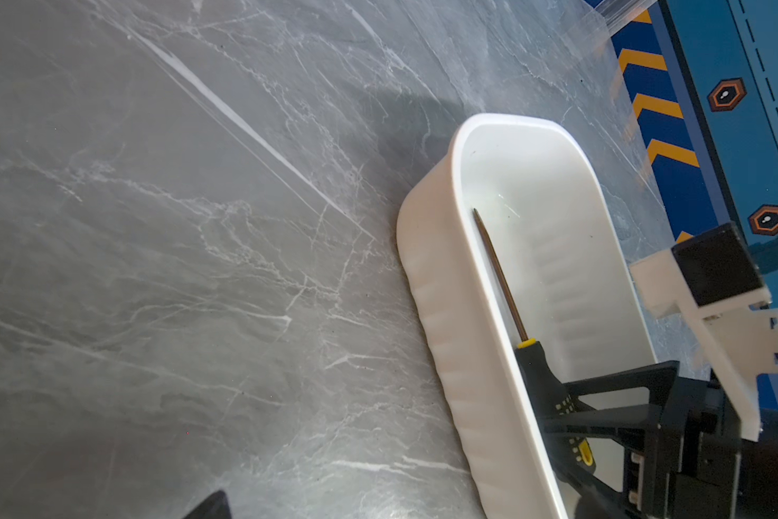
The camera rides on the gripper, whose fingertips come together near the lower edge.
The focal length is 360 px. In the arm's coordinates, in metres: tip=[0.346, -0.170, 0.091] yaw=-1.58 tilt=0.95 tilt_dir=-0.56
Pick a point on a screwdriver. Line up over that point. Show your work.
Screwdriver: at (550, 397)
Where the gripper would land: (301, 481)
Error right in the image ≈ 0.164 m
Error up in the image ≈ 0.040 m
Image right, in the arm's axes = (cos(yaw), sin(yaw)) = (cos(-1.58), sin(-1.58)) = (-0.009, -1.000)
Image up, in the arm's axes = (-sin(yaw), cos(yaw)) = (1.000, -0.009)
Move = error right × image right + error up × image up = 0.164 × (-0.009, -1.000) + 0.040 × (1.000, -0.009) = (0.039, -0.164) m
New position = tip + move = (0.346, -0.170) + (0.039, -0.164) = (0.385, -0.334) m
Distance to move = √(0.039² + (-0.164)²) = 0.169 m
Lined up already (within 0.02 m)? 0.169 ≥ 0.02, so no
